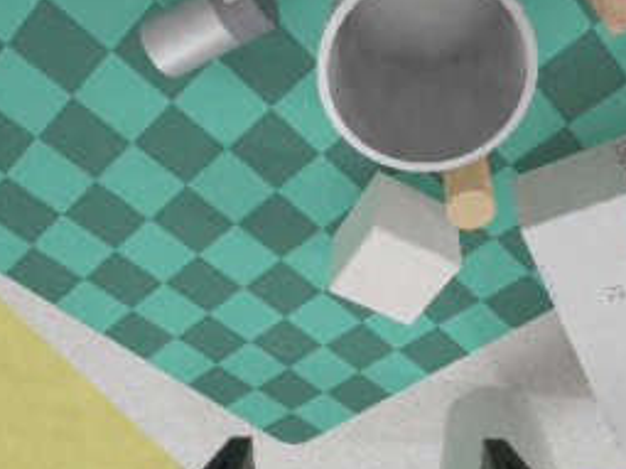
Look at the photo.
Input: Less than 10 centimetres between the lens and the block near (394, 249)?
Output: no
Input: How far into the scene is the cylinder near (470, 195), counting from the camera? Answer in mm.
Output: 234 millimetres
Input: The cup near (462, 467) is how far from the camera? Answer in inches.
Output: 14.5 inches
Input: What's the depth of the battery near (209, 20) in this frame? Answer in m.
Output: 0.257 metres
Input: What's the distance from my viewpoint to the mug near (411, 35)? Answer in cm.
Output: 27.2 centimetres
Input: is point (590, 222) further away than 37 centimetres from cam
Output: no
